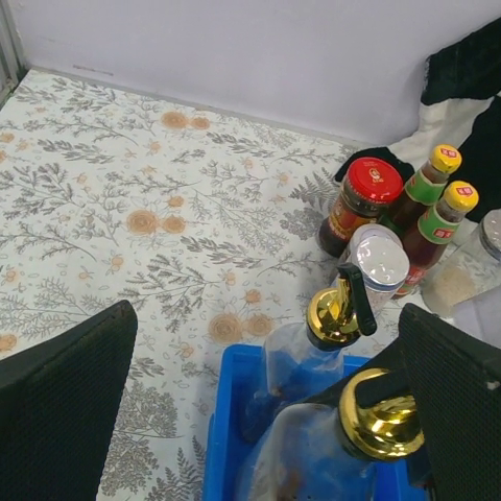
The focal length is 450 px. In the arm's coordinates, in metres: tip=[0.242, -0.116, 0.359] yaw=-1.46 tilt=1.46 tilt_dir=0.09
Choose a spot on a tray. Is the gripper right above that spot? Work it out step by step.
Tray: pixel (238, 373)
Going straight down, the gripper lands at: (209, 455)
Error right in the image ≈ 0.023 m
Error up in the image ≈ 0.077 m
Image right, in the arm's axes = (cos(yaw), sin(yaw)) = (cos(-1.46), sin(-1.46)) = (0.111, -0.994)
Image up, in the arm's axes = (-sin(yaw), cos(yaw)) = (0.994, 0.111)
Move = error right * image right + error up * image up = 0.023 * (0.111, -0.994) + 0.077 * (0.994, 0.111) = (0.079, -0.014) m
New position = tip + move = (0.242, -0.116) + (0.079, -0.014) = (0.321, -0.130) m
Length of the move = sqrt(0.079^2 + (-0.014)^2) = 0.080 m
Lined up (within 0.02 m)? 0.080 >= 0.02, so no
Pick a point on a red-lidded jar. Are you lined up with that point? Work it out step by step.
Red-lidded jar: pixel (373, 182)
Going straight down, the gripper lands at: (209, 455)
Error right in the image ≈ 0.158 m
Error up in the image ≈ 0.286 m
Image right, in the arm's axes = (cos(yaw), sin(yaw)) = (cos(-1.46), sin(-1.46)) = (0.111, -0.994)
Image up, in the arm's axes = (-sin(yaw), cos(yaw)) = (0.994, 0.111)
Move = error right * image right + error up * image up = 0.158 * (0.111, -0.994) + 0.286 * (0.994, 0.111) = (0.302, -0.125) m
New position = tip + move = (0.242, -0.116) + (0.302, -0.125) = (0.544, -0.241) m
Length of the move = sqrt(0.302^2 + (-0.125)^2) = 0.327 m
Lined up (within 0.02 m)? 0.327 >= 0.02, so no
